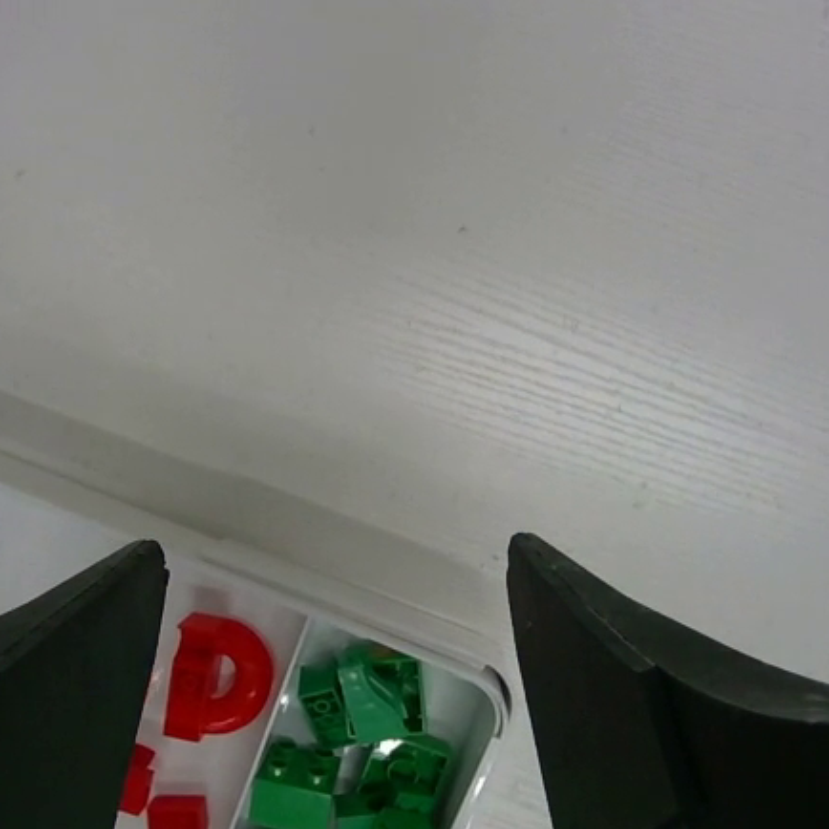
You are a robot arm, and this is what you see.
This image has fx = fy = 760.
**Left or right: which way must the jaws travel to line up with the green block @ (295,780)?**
Left

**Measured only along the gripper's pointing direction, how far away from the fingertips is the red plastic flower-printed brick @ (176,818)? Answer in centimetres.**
0.7 cm

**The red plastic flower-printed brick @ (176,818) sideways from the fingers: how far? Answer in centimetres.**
Left by 7.4 cm

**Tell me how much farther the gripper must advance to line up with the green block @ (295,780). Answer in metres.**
0.012 m

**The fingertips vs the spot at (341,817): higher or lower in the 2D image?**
Higher

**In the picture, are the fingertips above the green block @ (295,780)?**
Yes

